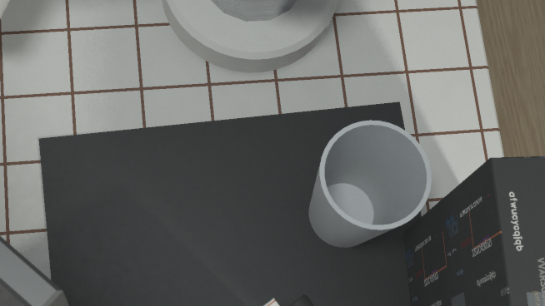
Prompt: Point column 398, row 229 and the cup at pixel column 368, row 183: distance? Tell me briefly.
Response: Roughly 4.4 cm in a straight line.

Prompt: Is the camera more than 120 cm away from point column 284, row 48? True or false?
Response: False

Prompt: Give an estimate of the distance between point column 354, row 13 and point column 360, row 161. Answer in a sentence.
Response: It's about 14.2 cm.

Prompt: How far away does the cup at pixel column 368, row 183 sit from the point where this was shot? Tell me briefly.
Response: 75.4 cm or so.

Prompt: What's the distance between point column 311, row 278 and point column 284, row 48? Tell me briefly.
Response: About 16.6 cm apart.

Prompt: What's the depth to point column 311, row 278? Tell me briefly.
Response: Somewhere near 75.0 cm.

